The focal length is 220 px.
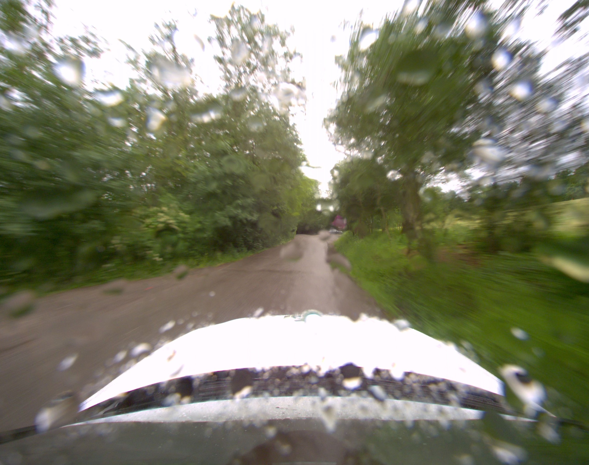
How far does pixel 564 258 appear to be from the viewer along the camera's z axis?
9.14ft

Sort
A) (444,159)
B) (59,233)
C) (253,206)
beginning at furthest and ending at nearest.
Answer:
(253,206) > (59,233) > (444,159)

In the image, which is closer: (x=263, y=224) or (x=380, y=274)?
(x=380, y=274)

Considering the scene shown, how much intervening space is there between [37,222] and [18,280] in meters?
2.19

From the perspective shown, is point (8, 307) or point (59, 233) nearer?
point (8, 307)

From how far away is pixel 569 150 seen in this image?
4.40 metres

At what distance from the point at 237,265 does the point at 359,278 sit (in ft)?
19.6

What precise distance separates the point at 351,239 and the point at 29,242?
1825cm

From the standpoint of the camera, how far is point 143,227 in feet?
31.9

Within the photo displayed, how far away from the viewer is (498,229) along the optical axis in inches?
241

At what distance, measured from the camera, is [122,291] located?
7.34 metres

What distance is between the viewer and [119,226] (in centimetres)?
981

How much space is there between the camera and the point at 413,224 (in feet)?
52.5

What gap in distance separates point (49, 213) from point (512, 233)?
14.9 meters

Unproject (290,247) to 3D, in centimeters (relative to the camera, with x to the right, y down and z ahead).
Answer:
(-85, 158, 2189)

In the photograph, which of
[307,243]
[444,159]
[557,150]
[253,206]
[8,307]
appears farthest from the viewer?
[307,243]

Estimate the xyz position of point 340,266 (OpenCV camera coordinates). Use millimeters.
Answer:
(2088, 1759, 11099)

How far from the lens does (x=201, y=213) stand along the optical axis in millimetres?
11751

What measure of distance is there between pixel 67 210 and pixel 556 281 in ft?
41.0

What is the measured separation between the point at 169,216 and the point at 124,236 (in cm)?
252

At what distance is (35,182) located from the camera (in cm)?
835

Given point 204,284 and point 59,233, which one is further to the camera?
point 59,233

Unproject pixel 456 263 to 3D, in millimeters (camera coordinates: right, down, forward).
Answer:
(4355, 879, 6066)
